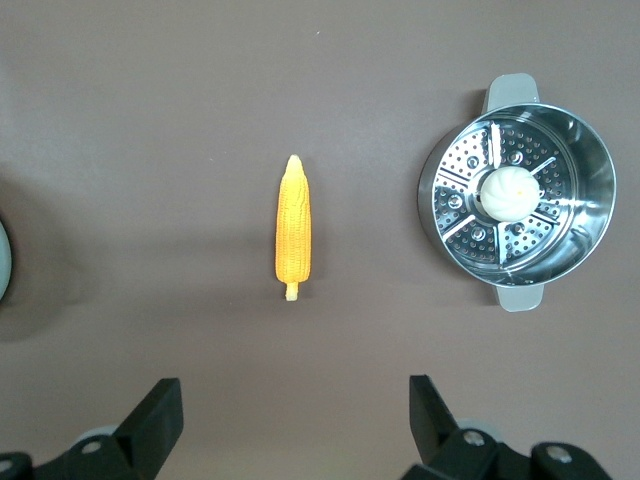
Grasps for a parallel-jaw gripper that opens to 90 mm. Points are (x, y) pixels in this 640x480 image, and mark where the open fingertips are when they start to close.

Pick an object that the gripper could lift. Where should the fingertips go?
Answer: [[503, 225], [510, 162]]

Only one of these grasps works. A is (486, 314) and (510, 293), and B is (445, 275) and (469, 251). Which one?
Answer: B

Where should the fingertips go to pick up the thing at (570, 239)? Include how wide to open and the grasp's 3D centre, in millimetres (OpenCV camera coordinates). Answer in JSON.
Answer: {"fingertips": [[451, 115], [472, 140]], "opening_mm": 44, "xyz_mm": [186, -150, 512]}

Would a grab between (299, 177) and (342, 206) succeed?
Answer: No

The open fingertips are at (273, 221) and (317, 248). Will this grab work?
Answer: Yes

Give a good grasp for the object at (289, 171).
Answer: [[270, 228], [317, 228]]

